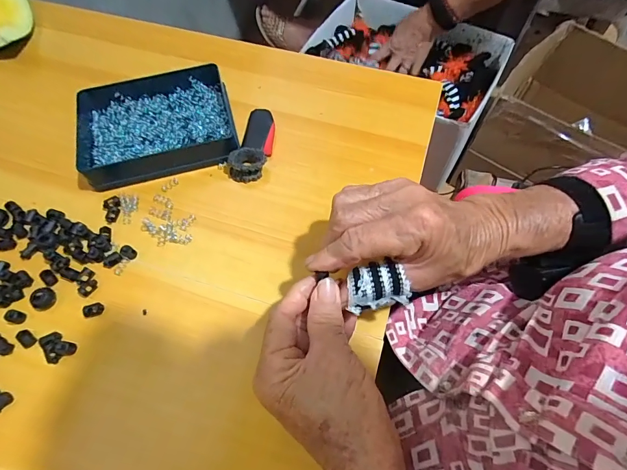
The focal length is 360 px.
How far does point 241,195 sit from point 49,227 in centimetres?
17.5

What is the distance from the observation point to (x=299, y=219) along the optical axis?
0.338 meters

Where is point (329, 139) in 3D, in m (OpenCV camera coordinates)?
(0.017, -0.099, 0.379)

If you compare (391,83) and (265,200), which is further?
(391,83)

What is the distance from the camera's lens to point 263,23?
3.378 feet

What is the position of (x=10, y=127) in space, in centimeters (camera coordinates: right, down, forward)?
(-32.8, -11.6, 39.3)

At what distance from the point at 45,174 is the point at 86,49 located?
190 millimetres

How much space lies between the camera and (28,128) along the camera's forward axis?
39.3 centimetres

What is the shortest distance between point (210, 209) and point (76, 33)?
334mm

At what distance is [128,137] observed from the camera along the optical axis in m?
0.371

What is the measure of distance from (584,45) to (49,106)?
3.254 feet

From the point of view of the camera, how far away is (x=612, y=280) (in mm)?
219

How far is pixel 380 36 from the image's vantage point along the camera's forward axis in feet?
2.658

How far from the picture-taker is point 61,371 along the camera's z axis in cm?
28.2

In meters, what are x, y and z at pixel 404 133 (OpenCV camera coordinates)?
(0.095, -0.107, 0.381)

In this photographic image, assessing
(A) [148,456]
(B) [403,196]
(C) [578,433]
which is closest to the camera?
(C) [578,433]

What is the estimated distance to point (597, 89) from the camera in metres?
0.811

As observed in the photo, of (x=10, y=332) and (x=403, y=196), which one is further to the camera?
(x=10, y=332)

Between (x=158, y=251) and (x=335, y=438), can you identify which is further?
(x=158, y=251)

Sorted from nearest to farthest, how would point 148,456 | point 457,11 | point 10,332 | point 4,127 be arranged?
point 148,456 < point 10,332 < point 4,127 < point 457,11

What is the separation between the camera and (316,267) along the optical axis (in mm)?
251

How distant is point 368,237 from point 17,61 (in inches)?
19.48

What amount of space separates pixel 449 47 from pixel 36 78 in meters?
0.770
